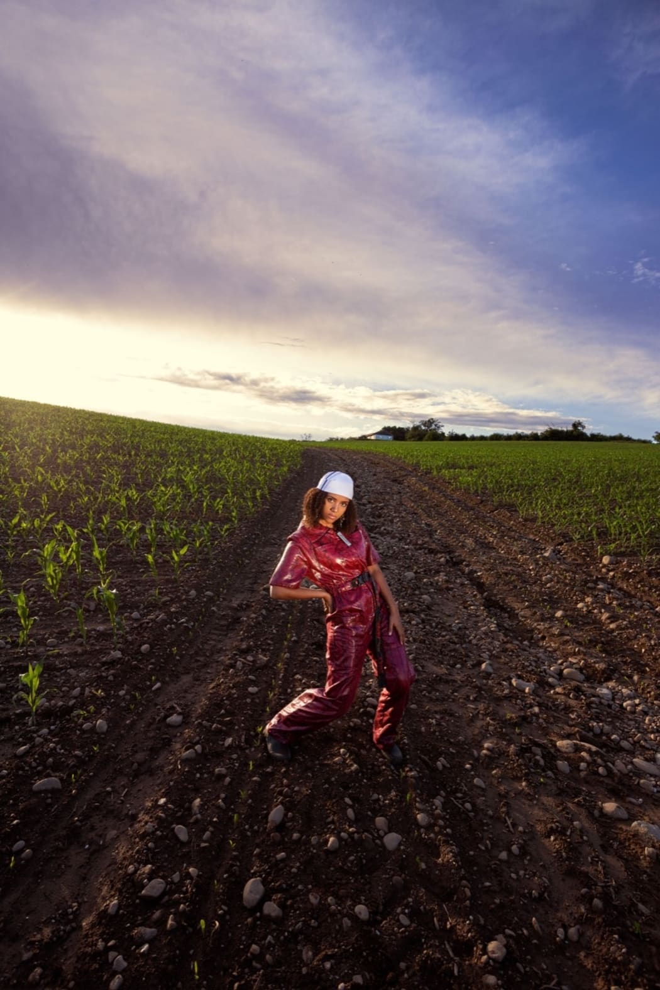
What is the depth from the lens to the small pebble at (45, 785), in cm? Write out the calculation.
Edge pixels: (32, 788), (61, 782)
Actual span across the view ≈ 23.9 cm
Span in pixels = √((61 − 32)² + (788 − 782)²) = 30 px
Focal length ≈ 480 px
Depth = focal length × actual span / span in pixels = 480 × 23.9 / 30 = 382.4 cm
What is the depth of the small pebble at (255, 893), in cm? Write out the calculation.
Edge pixels: (253, 877), (253, 908)
Actual span across the view ≈ 19.8 cm
Span in pixels = 908 − 877 = 31 px
Depth = focal length × actual span / span in pixels = 480 × 19.8 / 31 = 306.6 cm
